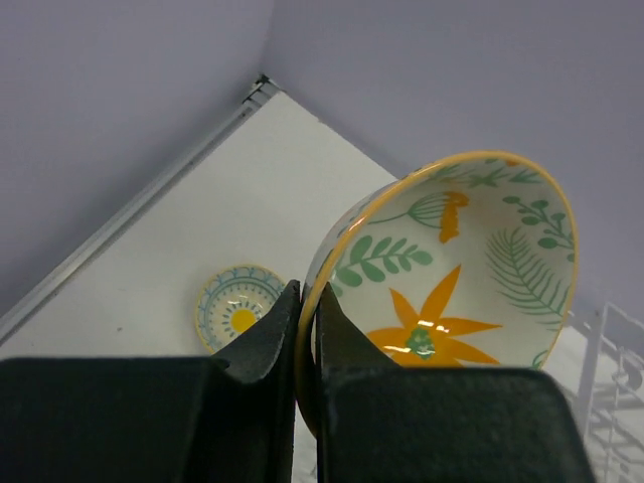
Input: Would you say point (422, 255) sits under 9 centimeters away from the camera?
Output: No.
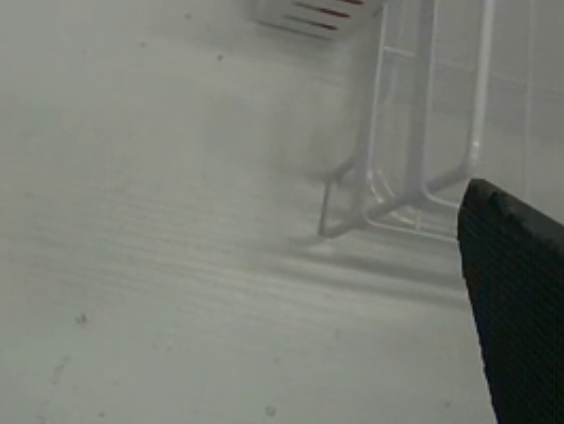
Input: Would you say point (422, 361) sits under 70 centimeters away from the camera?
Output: Yes.
